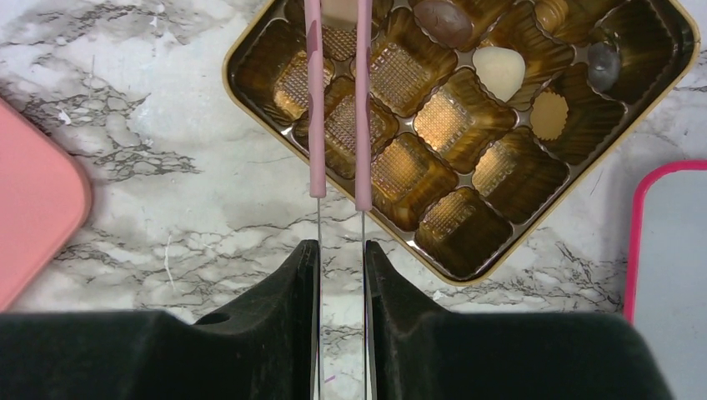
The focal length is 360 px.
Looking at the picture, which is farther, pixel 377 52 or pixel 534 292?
pixel 534 292

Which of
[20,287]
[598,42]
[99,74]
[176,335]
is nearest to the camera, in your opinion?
[176,335]

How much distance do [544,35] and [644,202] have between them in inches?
5.13

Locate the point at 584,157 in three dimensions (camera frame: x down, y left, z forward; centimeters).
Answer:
(-2.4, -12.4, 19.4)

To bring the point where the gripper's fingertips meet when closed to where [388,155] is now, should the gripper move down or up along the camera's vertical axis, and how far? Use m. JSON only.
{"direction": "up", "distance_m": 0.049}

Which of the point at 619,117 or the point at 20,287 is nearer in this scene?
the point at 619,117

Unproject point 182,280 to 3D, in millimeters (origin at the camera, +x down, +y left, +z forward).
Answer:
(56, 124, 258)

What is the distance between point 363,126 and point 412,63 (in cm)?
11.1

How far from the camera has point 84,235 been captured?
250mm

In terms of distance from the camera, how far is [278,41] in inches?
7.43

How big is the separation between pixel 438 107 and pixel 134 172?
205 mm

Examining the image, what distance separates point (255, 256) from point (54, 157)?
14.6 cm

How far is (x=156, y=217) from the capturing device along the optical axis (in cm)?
24.8

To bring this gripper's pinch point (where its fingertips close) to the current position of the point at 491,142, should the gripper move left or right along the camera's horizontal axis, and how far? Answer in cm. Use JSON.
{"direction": "right", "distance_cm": 7.9}

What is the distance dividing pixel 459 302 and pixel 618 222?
0.416ft

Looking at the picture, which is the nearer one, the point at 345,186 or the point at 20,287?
the point at 345,186

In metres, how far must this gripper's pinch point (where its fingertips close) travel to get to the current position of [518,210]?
0.116

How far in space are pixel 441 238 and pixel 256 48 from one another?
163mm

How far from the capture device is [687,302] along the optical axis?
0.222 meters

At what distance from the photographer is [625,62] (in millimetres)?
190

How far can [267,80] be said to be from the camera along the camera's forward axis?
0.217 metres

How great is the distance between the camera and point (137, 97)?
233 mm

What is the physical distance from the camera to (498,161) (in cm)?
23.9

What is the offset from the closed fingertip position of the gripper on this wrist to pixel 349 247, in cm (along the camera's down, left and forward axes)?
(1.3, -0.1, 10.7)

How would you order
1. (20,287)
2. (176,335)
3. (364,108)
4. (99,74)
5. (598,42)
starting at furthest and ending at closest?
(20,287) → (99,74) → (598,42) → (364,108) → (176,335)

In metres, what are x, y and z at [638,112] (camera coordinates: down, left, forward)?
(-0.047, -0.149, 0.189)

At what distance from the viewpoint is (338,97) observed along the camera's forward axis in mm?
226
